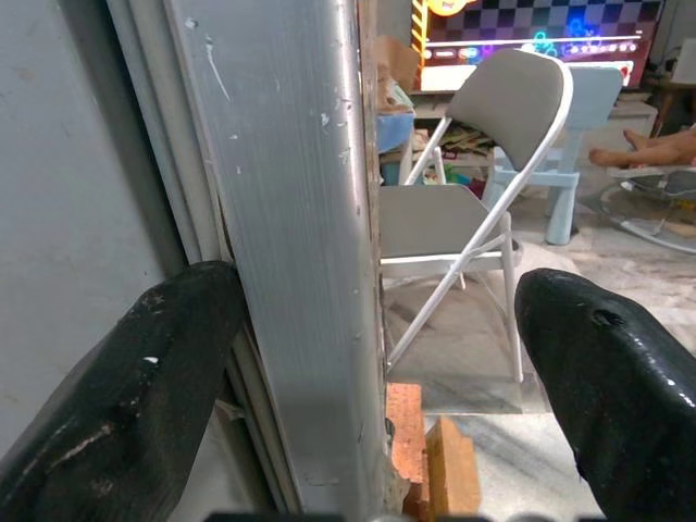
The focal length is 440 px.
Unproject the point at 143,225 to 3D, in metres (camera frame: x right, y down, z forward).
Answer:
(-0.047, -0.008, 0.100)

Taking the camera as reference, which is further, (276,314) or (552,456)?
(552,456)

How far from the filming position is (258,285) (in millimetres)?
97

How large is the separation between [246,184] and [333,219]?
1.9 cm

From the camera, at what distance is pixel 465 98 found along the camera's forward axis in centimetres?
99.5

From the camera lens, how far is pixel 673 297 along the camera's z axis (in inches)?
48.35

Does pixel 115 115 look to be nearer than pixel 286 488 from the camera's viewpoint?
Yes

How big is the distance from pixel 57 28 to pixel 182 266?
5.3cm

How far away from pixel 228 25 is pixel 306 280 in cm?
5.0

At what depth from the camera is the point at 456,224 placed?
3.099 feet

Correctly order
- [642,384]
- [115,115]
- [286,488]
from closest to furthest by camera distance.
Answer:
1. [642,384]
2. [115,115]
3. [286,488]

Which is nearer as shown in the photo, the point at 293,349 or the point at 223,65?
the point at 223,65

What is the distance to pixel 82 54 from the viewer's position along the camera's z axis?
79mm

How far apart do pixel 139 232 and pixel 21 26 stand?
1.61 inches

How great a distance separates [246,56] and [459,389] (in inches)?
40.86

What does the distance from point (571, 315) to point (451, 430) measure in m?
0.915

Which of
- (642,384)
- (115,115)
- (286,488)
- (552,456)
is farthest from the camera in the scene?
(552,456)

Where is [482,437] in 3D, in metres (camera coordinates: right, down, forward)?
(0.279, 0.376, 0.939)

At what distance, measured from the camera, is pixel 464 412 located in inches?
38.57

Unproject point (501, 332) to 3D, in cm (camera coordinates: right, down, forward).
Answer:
(39.0, 18.4, 114.4)

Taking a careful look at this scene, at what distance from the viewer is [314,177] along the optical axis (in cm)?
8.6

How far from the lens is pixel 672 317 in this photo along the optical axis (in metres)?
1.162

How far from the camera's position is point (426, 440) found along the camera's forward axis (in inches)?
35.83
